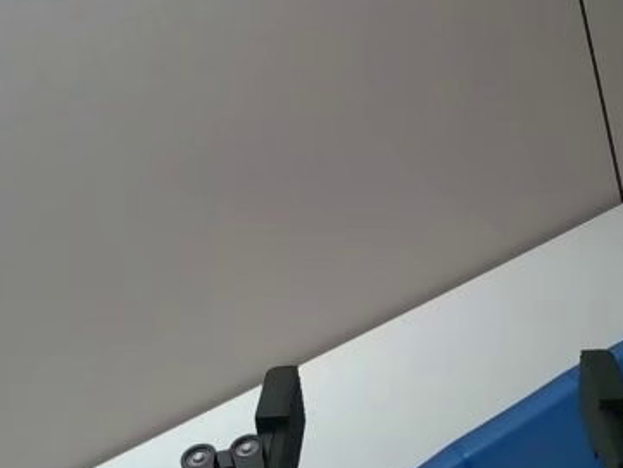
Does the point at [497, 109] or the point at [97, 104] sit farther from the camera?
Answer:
the point at [497, 109]
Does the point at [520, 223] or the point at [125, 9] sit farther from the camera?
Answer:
the point at [520, 223]
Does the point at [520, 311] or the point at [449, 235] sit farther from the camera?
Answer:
the point at [449, 235]
